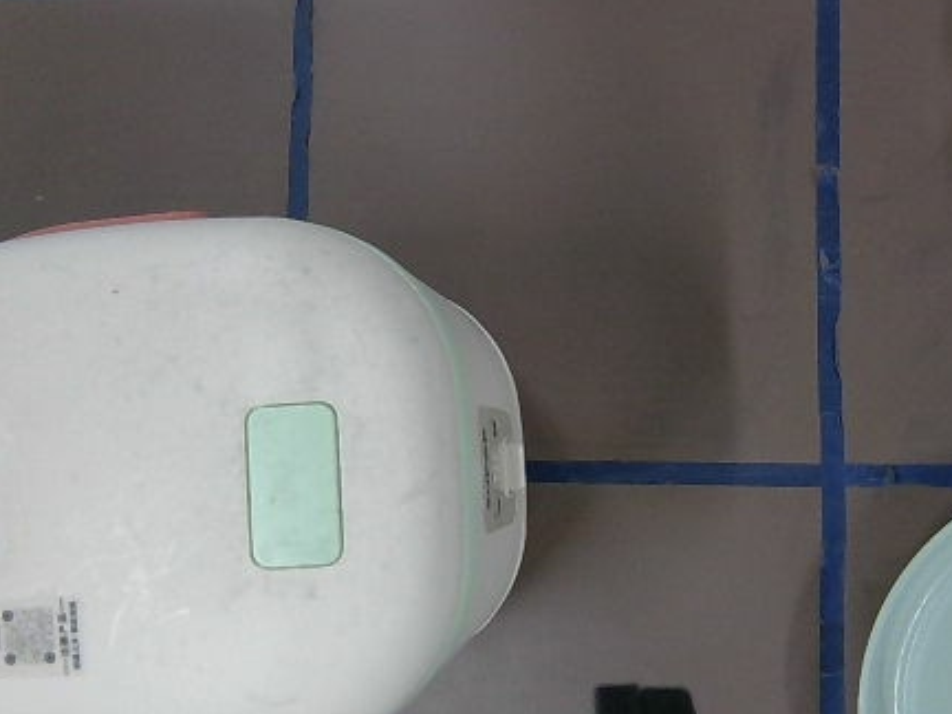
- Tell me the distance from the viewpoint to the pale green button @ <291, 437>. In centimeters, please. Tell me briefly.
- In this image, the depth of the pale green button @ <291, 437> is roughly 28.2 cm.
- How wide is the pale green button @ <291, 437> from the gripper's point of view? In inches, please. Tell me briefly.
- The physical width of the pale green button @ <291, 437> comes out to 1.0 in.
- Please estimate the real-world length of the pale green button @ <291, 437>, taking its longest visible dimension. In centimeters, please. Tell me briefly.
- The estimate for the length of the pale green button @ <291, 437> is 4.5 cm.
